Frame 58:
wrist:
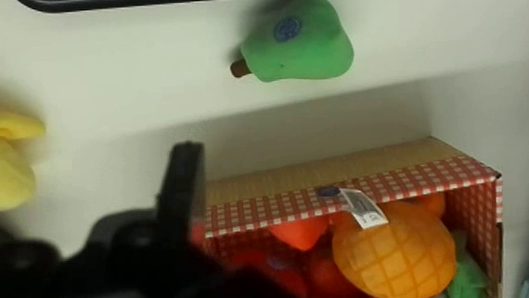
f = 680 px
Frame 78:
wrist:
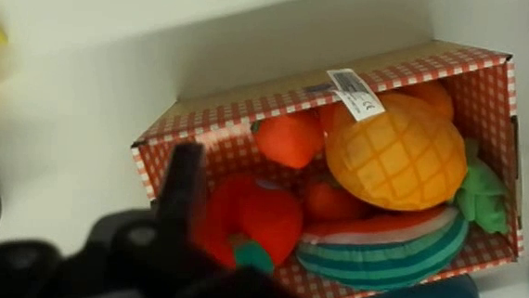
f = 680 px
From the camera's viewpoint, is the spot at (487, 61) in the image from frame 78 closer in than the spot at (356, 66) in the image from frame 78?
yes
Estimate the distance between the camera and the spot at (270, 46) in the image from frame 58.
20.0 in
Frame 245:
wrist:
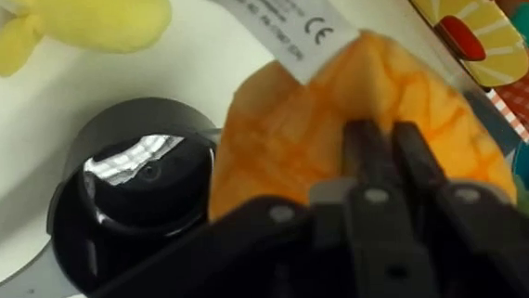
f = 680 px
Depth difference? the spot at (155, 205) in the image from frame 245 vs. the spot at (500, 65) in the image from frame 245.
2.9 in
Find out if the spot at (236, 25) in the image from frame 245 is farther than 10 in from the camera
yes
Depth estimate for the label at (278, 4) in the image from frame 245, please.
6.8 in
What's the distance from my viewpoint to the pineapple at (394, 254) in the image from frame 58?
20.5 in
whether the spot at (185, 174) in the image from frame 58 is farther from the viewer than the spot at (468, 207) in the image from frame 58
no
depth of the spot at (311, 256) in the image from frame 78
21.2 in
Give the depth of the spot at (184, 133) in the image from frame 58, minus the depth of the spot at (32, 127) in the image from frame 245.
6.2 in
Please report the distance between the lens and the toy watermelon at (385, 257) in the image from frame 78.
20.1 in
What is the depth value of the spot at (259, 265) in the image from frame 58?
24.0 in
